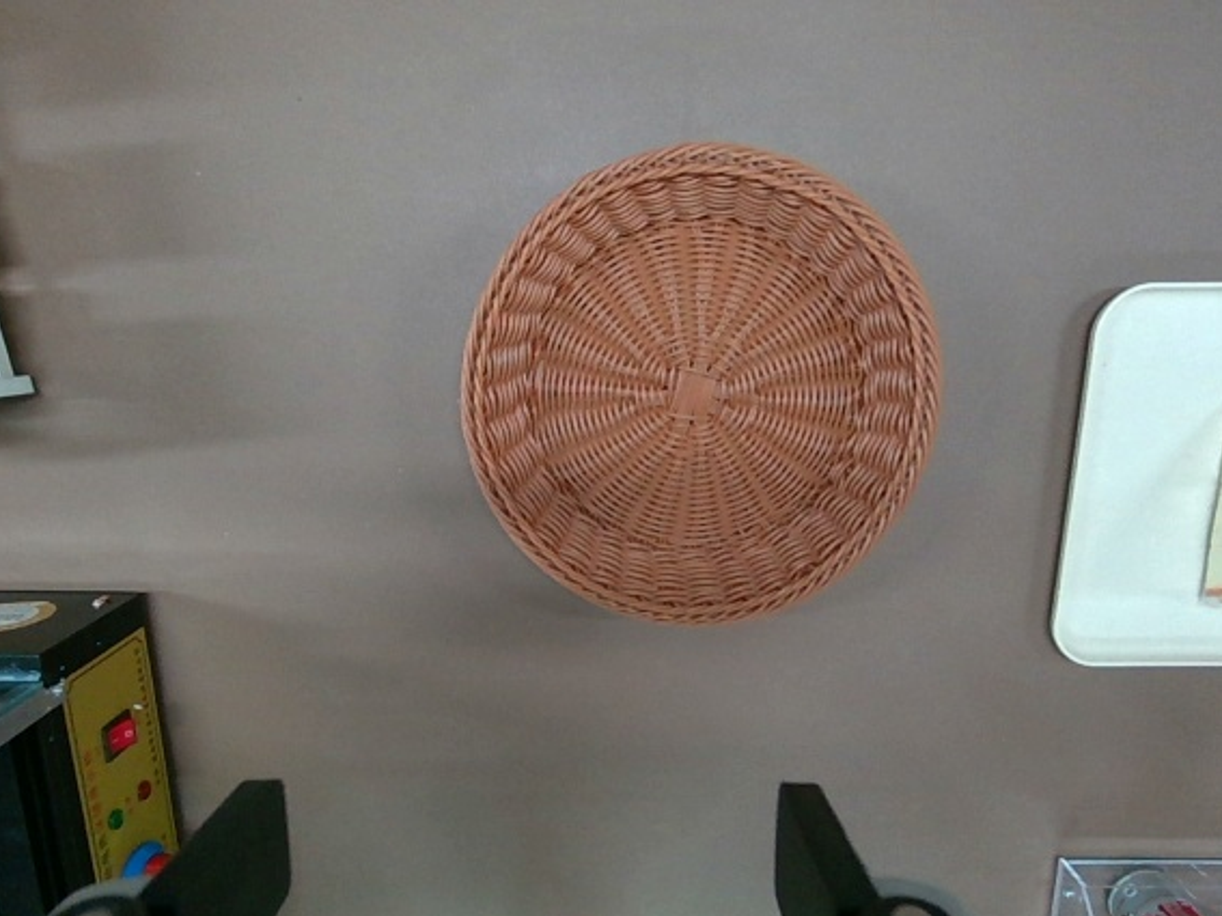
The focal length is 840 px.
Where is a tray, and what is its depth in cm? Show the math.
Location: (1177, 350)
Endpoints: (1168, 283), (1168, 664)
Span in the image = 664 - 283 = 381 px
True span ≈ 26.8 cm
Depth = focal length * true span / span in the image = 840 * 26.8 / 381 = 59.1 cm
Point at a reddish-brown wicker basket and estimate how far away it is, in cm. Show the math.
Location: (703, 386)
Endpoints: (700, 145), (700, 621)
Span in the image = 621 - 145 = 476 px
True span ≈ 29.0 cm
Depth = focal length * true span / span in the image = 840 * 29.0 / 476 = 51.2 cm
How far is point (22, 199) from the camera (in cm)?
54.8
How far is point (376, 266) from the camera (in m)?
0.55
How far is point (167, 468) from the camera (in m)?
0.59
